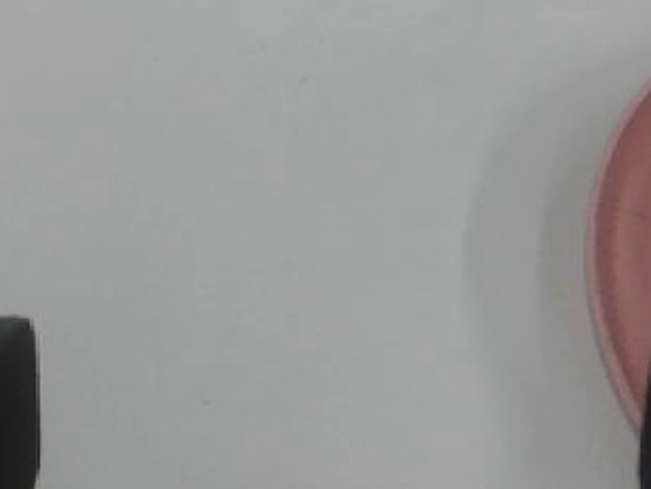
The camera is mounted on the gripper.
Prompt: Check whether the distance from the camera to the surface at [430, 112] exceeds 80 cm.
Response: no

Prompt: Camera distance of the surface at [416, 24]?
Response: 39.7 cm

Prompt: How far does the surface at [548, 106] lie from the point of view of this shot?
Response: 37.9 cm

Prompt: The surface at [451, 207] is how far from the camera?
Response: 36.8 cm

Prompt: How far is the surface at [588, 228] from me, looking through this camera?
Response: 33.3 cm

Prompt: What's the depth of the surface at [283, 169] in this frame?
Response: 37.9 cm

